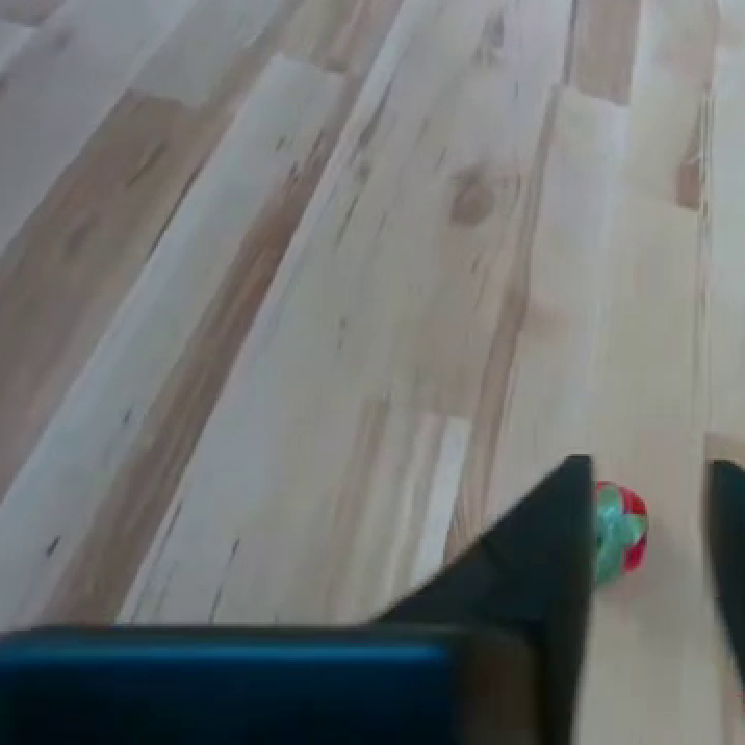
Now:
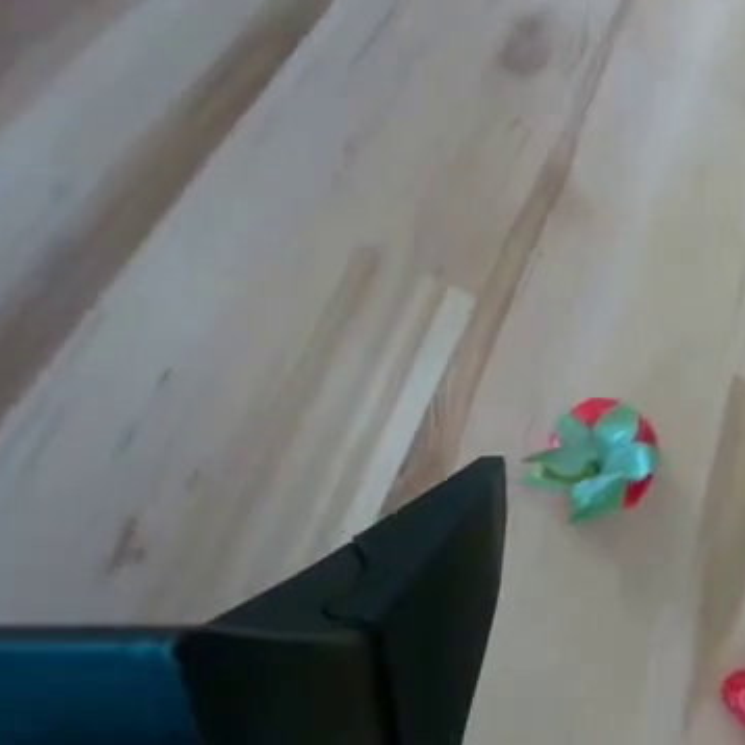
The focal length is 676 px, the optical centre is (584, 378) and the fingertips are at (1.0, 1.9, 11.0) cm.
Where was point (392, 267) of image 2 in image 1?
[397, 411]
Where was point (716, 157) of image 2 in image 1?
[650, 244]
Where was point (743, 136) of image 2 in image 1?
[670, 221]
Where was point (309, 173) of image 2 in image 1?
[315, 351]
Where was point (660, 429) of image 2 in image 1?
[646, 497]
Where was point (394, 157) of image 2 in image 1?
[381, 319]
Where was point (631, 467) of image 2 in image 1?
[625, 535]
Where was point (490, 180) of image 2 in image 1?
[462, 318]
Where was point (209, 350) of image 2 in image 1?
[266, 514]
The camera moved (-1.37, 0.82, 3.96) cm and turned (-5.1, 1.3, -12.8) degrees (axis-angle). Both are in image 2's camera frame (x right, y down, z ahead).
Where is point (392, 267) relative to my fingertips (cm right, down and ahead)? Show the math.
Same point in image 1: (397, 411)
Lens distortion: small
With the camera's turn undone = (397, 411) rotated by (5.1, -1.3, 12.8) degrees = (384, 307)
Disparity in y = 307 - 267 = 40 px
Pixels from centre = 307 - 378 = -71 px
Depth = (focal length × move down - pixels from centre × move ahead) / disparity = (676 × 0.82 - (-71) × 3.96) / 40 = (554.32 - (-281.16)) / 40 = 835.48 / 40 = 20.9 cm
Right of the camera = (x - centre x) × depth / focal length = (392 - 584) × 20.9 / 676 = -5.9 cm
Down from the camera = (y - centre y) × depth / focal length = (267 - 378) × 20.9 / 676 = -3.4 cm
From the fingertips = (right, down, depth) - fingertips = (-5.9, -3.4, 20.9) - (1.0, 1.9, 11.0) = (-6.9, -5.3, 9.9) cm
Between the fingers? no
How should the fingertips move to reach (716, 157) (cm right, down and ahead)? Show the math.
Same point in image 1: (650, 244)
Lens distortion: small
With the camera's turn undone = (650, 244) rotated by (5.1, -1.3, 12.8) degrees = (671, 198)
Disparity in x = 671 - 716 = -45 px
Pixels from centre = 671 - 584 = 87 px
Depth = (focal length × move right - pixels from centre × move ahead) / disparity = (676 × (-1.37) - 87 × 3.96) / (-45) = (-926.12 - 344.52) / (-45) = -1270.64 / (-45) = 28.2 cm
Right of the camera = (x - centre x) × depth / focal length = (716 - 584) × 28.2 / 676 = 5.5 cm
Down from the camera = (y - centre y) × depth / focal length = (157 - 378) × 28.2 / 676 = -9.2 cm
From the fingertips = (right, down, depth) - fingertips = (5.5, -9.2, 28.2) - (1.0, 1.9, 11.0) = (4.5, -11.1, 17.2) cm
Between the fingers? no
